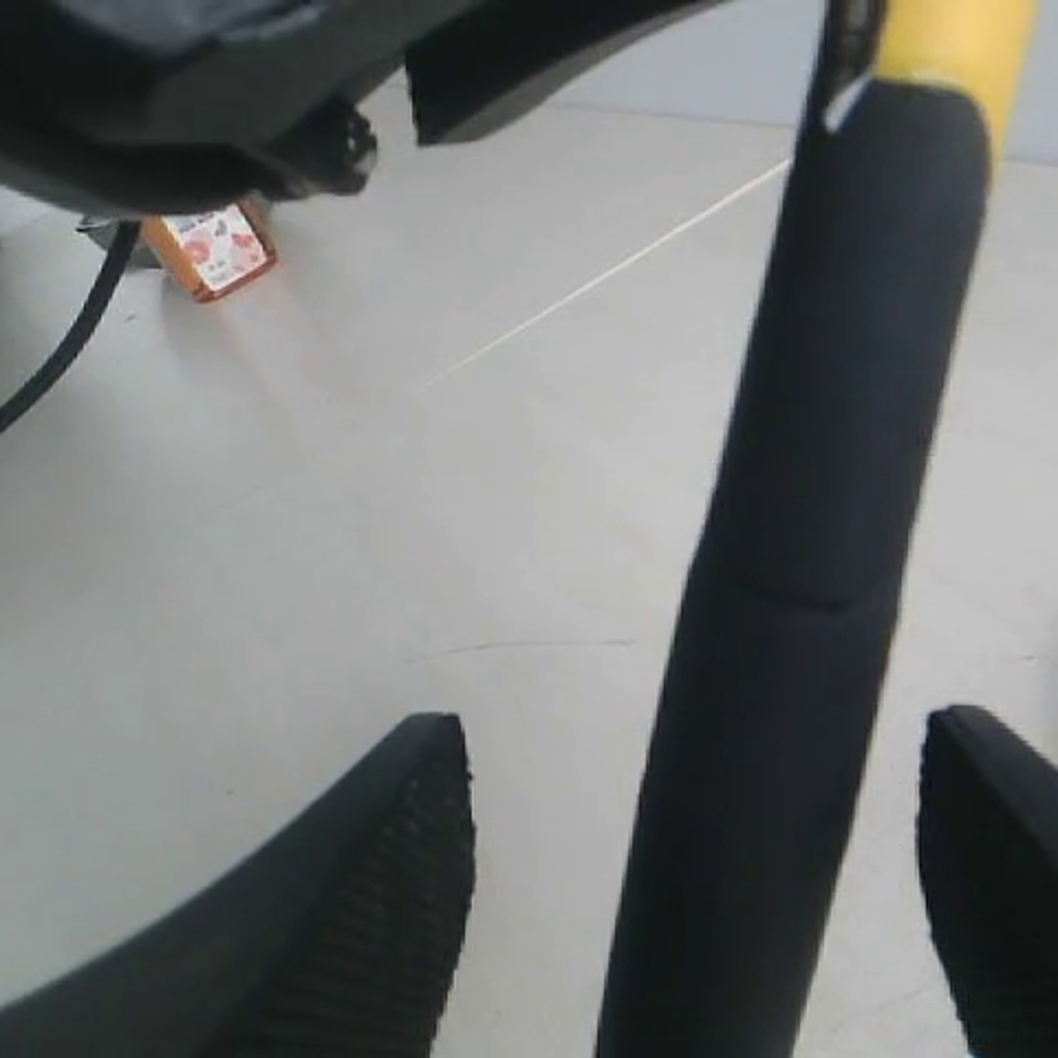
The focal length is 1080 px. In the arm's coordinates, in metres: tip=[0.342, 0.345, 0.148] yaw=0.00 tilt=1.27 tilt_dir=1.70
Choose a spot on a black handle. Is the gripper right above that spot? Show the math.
Black handle: at (810, 598)
Going straight down, the gripper lands: below the image
Gap right in the image ~ 0.022 m
Gap up in the image ~ -0.011 m (as if seen from straight overhead; perspective puts the point's pixel above the landing spot)
Image right, in the arm's axes = (cos(yaw), sin(yaw)) = (cos(0.00), sin(0.00)) = (1.000, 0.000)
Image up, in the arm's axes = (-sin(yaw), cos(yaw)) = (0.000, 1.000)
Move = gap right * image right + gap up * image up = 0.022 * (1.000, 0.000) + (-0.011) * (0.000, 1.000) = (0.022, -0.011) m
Target = tip + move = (0.342, 0.345) + (0.022, -0.011) = (0.364, 0.334) m
Length of the move = sqrt(0.022**2 + (-0.011)**2) = 0.025 m
Lined up (within 0.02 m)? 0.025 >= 0.02, so no
